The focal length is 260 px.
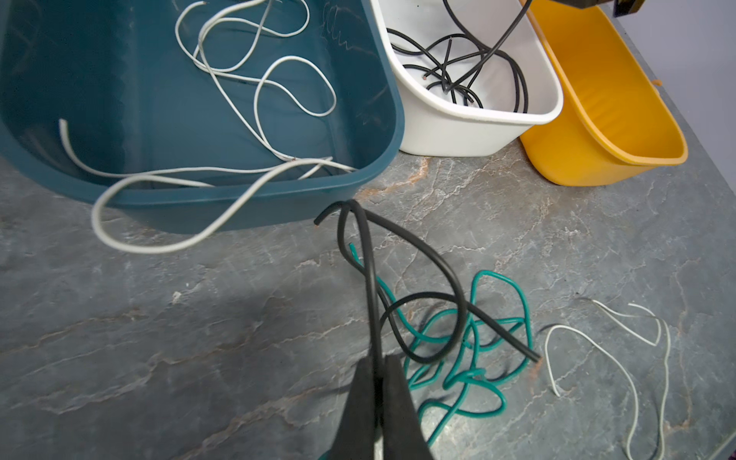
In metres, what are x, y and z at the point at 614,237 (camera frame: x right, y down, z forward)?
(0.263, 0.011, 0.282)

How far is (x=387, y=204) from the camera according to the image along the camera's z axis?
0.202 m

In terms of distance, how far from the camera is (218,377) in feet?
0.436

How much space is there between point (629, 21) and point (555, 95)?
1.999 ft

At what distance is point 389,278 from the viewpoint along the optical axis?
18.1 centimetres

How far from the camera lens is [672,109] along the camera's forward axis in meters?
0.481

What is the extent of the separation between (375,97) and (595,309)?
0.846 feet

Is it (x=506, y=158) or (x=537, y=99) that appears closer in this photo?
(x=537, y=99)

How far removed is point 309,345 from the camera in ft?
0.496

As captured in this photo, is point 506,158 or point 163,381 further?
point 506,158

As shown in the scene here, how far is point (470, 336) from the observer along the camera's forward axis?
7.27 inches

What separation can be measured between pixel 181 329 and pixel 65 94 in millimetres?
116

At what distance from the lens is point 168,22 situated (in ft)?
0.618

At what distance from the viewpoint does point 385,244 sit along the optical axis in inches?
7.45

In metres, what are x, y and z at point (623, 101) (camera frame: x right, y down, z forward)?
(0.299, -0.140, 0.309)

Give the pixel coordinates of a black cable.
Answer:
[368, 279]

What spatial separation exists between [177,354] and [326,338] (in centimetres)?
7.5

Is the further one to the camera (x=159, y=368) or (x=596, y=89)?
(x=596, y=89)
